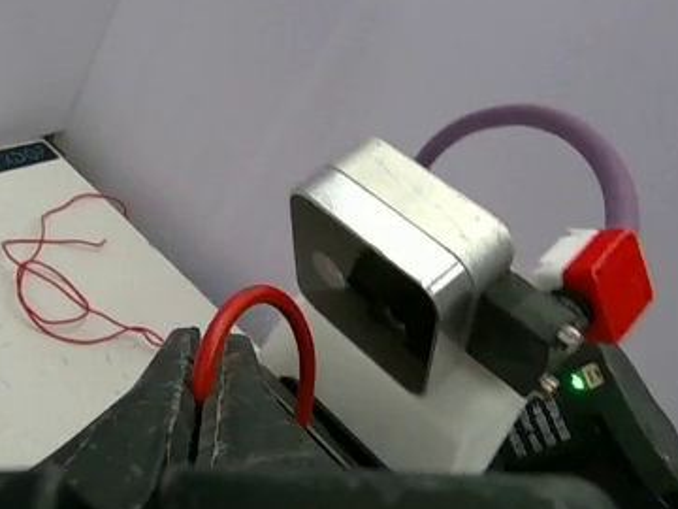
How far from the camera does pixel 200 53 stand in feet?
2.592

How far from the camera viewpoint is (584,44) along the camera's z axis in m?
0.630

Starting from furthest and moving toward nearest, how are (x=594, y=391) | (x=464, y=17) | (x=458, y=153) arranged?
1. (x=458, y=153)
2. (x=464, y=17)
3. (x=594, y=391)

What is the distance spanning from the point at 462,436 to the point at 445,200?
0.179 ft

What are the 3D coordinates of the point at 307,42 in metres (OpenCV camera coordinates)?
(-0.032, -0.209, 0.735)

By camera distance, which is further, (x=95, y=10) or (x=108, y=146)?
(x=108, y=146)

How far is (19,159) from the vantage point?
816mm

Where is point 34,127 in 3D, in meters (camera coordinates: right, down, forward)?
(-0.364, -0.153, 0.848)

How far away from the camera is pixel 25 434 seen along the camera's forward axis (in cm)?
57.4

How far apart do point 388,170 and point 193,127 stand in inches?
27.62

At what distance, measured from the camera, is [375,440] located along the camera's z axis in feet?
0.602

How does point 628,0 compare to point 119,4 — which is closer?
point 628,0

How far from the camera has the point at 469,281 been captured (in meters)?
0.143

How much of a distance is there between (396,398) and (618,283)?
54 millimetres

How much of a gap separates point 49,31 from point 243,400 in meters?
0.759

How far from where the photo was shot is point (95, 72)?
2.825ft

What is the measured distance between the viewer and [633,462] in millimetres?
201
